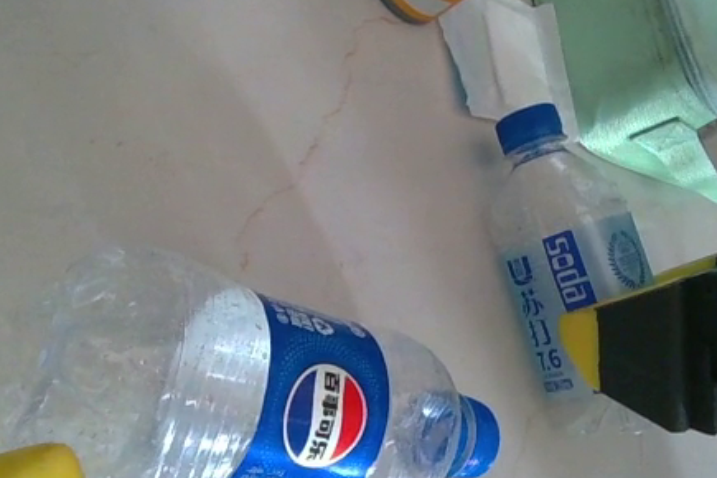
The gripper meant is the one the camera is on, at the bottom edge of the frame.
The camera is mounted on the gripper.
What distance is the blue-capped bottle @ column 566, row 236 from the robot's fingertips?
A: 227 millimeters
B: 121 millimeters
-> A
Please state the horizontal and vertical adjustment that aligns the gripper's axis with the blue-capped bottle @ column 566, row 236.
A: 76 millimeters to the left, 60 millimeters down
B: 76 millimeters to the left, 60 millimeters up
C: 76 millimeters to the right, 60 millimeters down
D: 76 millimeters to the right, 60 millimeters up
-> C
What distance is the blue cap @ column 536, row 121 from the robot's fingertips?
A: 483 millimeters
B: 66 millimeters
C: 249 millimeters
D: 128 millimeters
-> C
